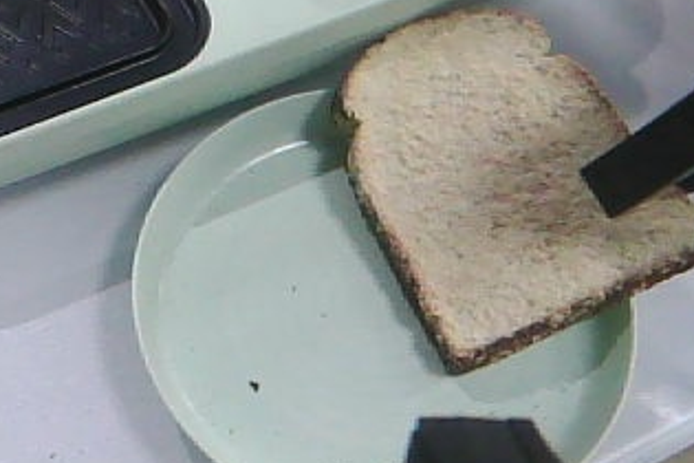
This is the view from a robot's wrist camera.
**Question:** Am I right that the slice at x=474, y=126 is wider than 5 cm? True or false?
**Answer:** true

